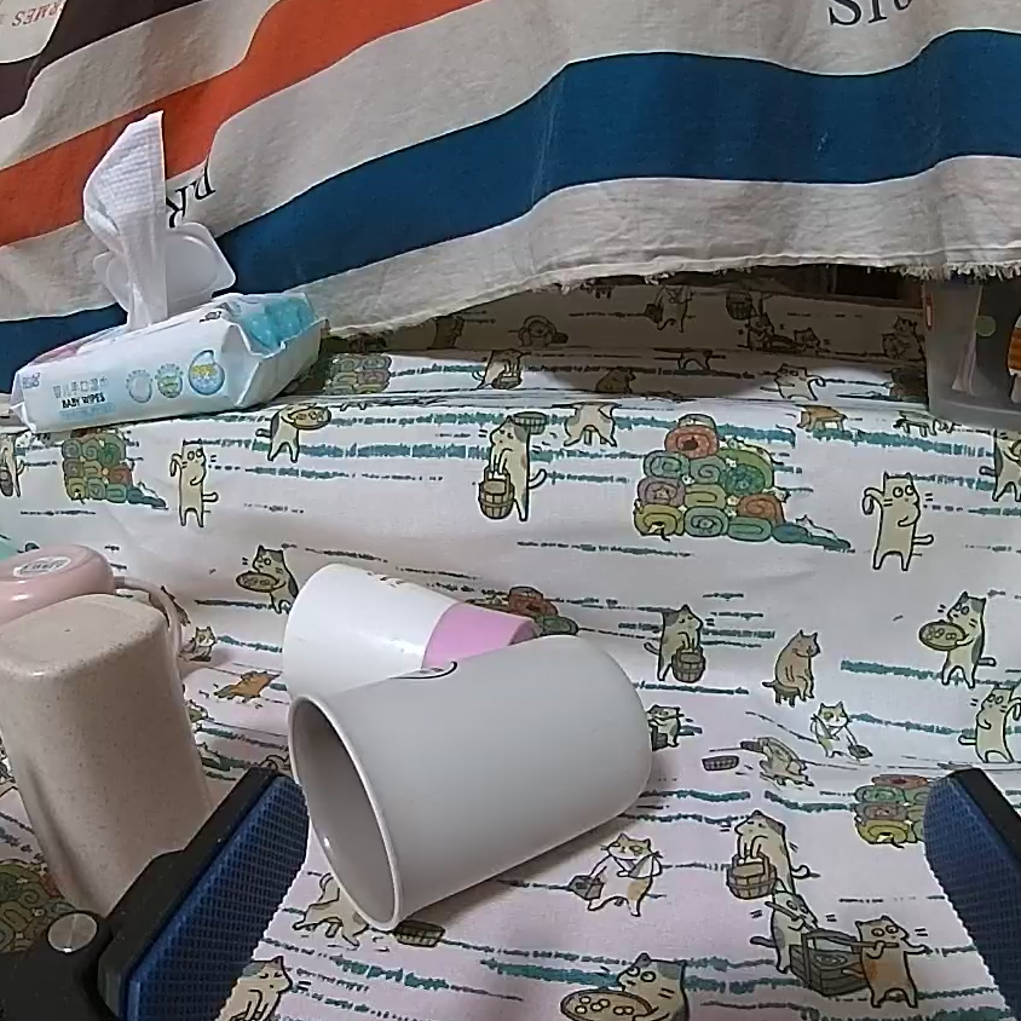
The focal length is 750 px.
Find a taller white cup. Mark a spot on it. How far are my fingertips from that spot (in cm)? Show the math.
Where the fingertips would meet: pixel (624, 762), depth ≈ 12.9 cm
Taller white cup: pixel (446, 776), depth ≈ 21.0 cm
Ahead = object depth - fingertip depth = 21.0 - 12.9 = 8.1 cm
Right of the fingertips ≈ -5.2 cm
Down from the fingertips ≈ 2.8 cm
Distance = √(ahead² + right² + down²) = √(8.1² + (-5.2)² + 2.8²) = 10.0 cm
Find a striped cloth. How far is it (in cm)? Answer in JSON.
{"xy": [467, 22], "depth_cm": 33.6}
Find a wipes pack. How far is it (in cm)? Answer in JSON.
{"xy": [184, 355], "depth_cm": 36.7}
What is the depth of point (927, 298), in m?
0.356
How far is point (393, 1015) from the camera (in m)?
0.183
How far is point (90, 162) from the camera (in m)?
0.373
